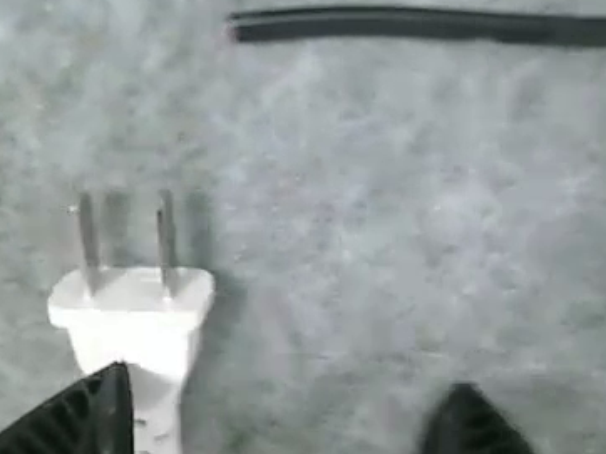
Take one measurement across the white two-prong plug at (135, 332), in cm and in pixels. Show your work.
Actual size: about 2.4 cm
Edge pixels: (51, 317), (197, 344)
Size in pixels = sqrt((197 - 51)^2 + (344 - 317)^2) = 148 px
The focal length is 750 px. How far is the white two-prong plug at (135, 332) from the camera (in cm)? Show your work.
Depth = focal length * actual size / size in pixels = 750 * 2.4 / 148 = 12.2 cm
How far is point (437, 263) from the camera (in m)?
0.118
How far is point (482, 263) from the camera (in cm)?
11.8
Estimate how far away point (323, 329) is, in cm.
12.5
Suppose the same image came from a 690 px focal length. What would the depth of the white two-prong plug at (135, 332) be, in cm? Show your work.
Depth = focal length * actual size / size in pixels = 690 * 2.4 / 148 = 11.2 cm
